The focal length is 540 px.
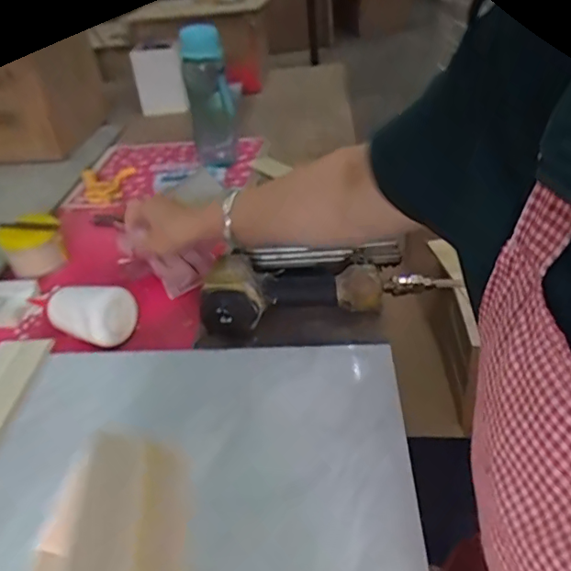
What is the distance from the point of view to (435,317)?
0.95 m

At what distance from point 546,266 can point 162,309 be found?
508mm

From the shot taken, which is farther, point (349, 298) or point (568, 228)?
point (349, 298)

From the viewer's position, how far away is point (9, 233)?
70.3cm

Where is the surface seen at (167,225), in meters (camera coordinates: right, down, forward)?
(-0.149, -0.076, 0.683)

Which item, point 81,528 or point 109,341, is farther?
point 109,341

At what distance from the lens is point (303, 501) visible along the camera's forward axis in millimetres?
418

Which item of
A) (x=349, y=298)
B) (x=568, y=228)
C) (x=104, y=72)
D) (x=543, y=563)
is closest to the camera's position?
(x=543, y=563)

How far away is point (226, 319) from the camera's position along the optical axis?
0.57m

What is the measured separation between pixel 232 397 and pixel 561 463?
356 mm

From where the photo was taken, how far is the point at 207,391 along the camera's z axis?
0.53 metres

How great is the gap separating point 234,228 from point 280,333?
0.12m

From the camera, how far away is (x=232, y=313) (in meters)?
0.57

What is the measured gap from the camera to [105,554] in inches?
9.69

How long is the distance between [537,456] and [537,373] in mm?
31

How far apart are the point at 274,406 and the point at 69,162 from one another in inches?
37.25

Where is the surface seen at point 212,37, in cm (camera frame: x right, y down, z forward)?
(-12.2, -41.4, 90.1)

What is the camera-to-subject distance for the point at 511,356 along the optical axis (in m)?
0.23

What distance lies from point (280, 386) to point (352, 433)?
0.09 metres

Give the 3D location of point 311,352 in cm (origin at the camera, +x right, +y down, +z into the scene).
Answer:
(2.7, 6.8, 55.5)

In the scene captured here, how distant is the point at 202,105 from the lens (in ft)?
3.17

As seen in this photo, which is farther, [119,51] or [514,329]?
[119,51]

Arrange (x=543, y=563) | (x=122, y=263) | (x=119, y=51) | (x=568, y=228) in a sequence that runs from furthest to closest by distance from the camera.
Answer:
1. (x=119, y=51)
2. (x=122, y=263)
3. (x=568, y=228)
4. (x=543, y=563)
